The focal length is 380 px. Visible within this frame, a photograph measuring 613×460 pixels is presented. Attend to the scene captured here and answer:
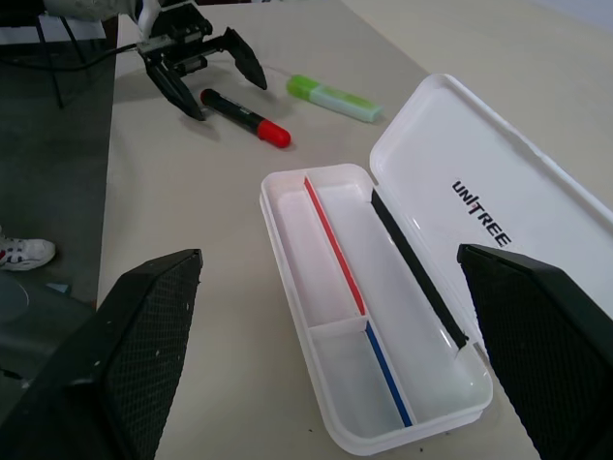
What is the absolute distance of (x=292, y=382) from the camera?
210 millimetres

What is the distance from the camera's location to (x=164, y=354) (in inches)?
2.92

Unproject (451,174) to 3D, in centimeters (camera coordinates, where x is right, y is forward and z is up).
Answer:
(9.3, 24.6, 3.6)

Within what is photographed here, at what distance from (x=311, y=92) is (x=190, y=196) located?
7.37 inches

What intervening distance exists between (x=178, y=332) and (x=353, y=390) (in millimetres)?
146

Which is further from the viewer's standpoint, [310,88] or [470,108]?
[310,88]

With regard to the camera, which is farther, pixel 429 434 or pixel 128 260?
pixel 128 260

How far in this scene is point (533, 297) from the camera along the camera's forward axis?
7.3 centimetres

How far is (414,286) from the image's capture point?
0.820 ft

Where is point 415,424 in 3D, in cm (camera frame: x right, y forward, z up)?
(5.2, 18.0, -9.2)

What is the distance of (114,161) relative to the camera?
0.336 meters

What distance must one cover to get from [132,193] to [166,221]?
47mm

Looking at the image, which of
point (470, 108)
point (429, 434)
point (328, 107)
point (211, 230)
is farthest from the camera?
point (328, 107)

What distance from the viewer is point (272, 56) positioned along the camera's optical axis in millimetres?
494

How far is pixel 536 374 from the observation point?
71 mm

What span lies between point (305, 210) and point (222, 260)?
7.3 cm

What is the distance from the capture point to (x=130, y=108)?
0.395m

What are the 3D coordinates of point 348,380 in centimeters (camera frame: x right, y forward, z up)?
(2.3, 20.7, -8.1)

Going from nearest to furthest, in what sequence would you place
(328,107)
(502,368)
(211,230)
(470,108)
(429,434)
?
1. (502,368)
2. (429,434)
3. (470,108)
4. (211,230)
5. (328,107)

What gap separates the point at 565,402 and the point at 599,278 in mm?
144

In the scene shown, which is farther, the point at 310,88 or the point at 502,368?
the point at 310,88

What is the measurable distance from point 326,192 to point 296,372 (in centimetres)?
14.5

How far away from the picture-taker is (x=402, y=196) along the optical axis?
27.9cm
